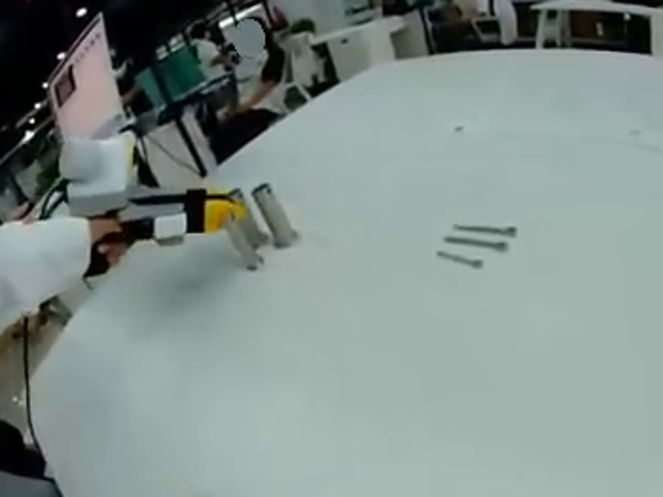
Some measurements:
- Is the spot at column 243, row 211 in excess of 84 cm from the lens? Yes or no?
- No
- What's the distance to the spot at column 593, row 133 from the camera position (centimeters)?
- 38.3 cm
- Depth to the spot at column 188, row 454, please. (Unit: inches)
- 9.4 in
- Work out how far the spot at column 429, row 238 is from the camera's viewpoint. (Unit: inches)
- 12.6 in
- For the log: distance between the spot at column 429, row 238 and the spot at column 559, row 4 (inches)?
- 121.6 in
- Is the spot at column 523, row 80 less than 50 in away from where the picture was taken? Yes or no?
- Yes
